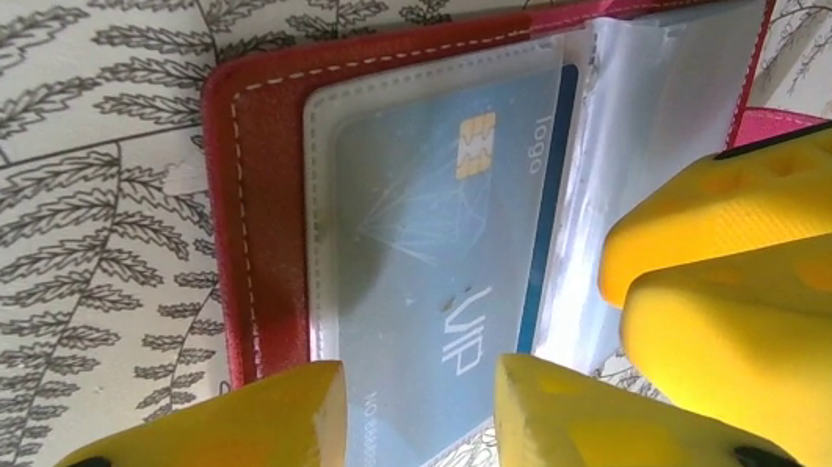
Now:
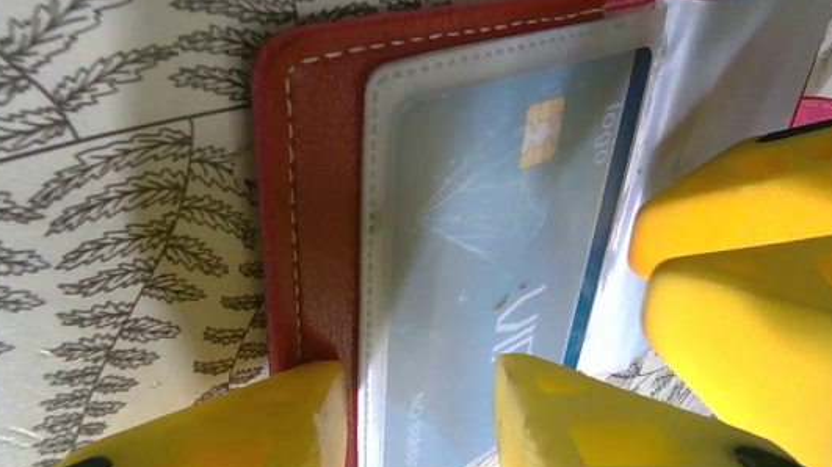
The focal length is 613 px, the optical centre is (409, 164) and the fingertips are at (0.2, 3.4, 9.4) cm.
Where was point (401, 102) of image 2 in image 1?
[338, 122]
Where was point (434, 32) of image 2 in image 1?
[368, 57]
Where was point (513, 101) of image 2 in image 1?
[445, 117]
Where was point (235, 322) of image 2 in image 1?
[174, 329]
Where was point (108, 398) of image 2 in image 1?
[51, 403]
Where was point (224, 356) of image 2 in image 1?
[164, 362]
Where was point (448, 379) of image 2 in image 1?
[401, 378]
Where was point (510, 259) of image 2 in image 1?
[453, 263]
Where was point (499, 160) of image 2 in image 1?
[435, 172]
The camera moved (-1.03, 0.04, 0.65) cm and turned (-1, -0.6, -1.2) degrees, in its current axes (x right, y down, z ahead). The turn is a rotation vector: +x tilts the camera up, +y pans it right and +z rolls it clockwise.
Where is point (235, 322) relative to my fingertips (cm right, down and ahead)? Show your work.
Same point in image 1: (174, 329)
Lens distortion: small
Without the rotation = (174, 329) rotated by (1, 0.6, 1.2) degrees = (179, 312)
Shift in x = 179 − 235 = -56 px
Pixels from centre = 179 − 409 = -230 px
Depth = (focal length × move right − pixels from centre × move ahead) ÷ shift = (613 × (-1.03) − (-230) × 0.65) ÷ (-56) = (-631.39 − (-149.5)) ÷ (-56) = -481.89 ÷ (-56) = 8.6 cm
Right of the camera = (x − centre x) × depth ÷ focal length = (235 − 409) × 8.6 ÷ 613 = -2.4 cm
Down from the camera = (y − centre y) × depth ÷ focal length = (322 − 164) × 8.6 ÷ 613 = 2.2 cm
Offset = (right, down, depth) − fingertips = (-2.4, 2.2, 8.6) − (0.2, 3.4, 9.4) = (-2.6, -1.2, -0.8) cm
Is that point where the fingertips would close? maybe
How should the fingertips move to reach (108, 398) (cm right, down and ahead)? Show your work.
Same point in image 1: (51, 403)
Lens distortion: small
Without the rotation = (51, 403) rotated by (1, 0.6, 1.2) degrees = (57, 382)
Shift in x = 57 − 108 = -51 px
Pixels from centre = 57 − 409 = -352 px
Depth = (focal length × move right − pixels from centre × move ahead) ÷ shift = (613 × (-1.03) − (-352) × 0.65) ÷ (-51) = (-631.39 − (-228.8)) ÷ (-51) = -402.59 ÷ (-51) = 7.9 cm
Right of the camera = (x − centre x) × depth ÷ focal length = (108 − 409) × 7.9 ÷ 613 = -3.9 cm
Down from the camera = (y − centre y) × depth ÷ focal length = (398 − 164) × 7.9 ÷ 613 = 3.0 cm
Offset = (right, down, depth) − fingertips = (-3.9, 3.0, 7.9) − (0.2, 3.4, 9.4) = (-4.1, -0.4, -1.5) cm
Is that point where the fingertips would close? maybe
